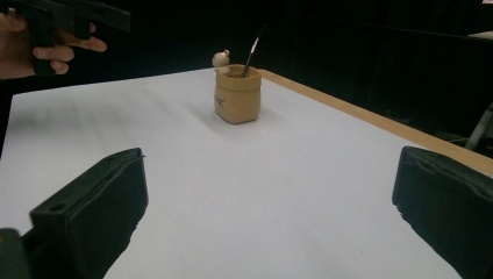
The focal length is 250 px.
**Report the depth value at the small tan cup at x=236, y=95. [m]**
0.388 metres

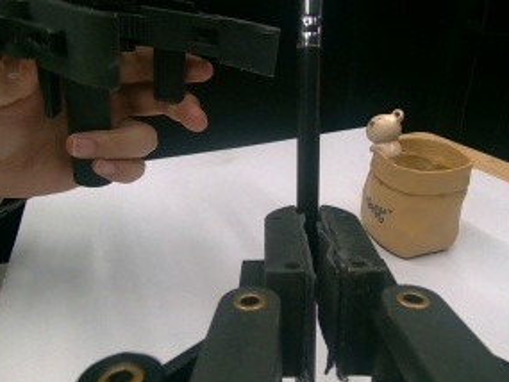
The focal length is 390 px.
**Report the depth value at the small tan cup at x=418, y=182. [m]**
0.278 metres

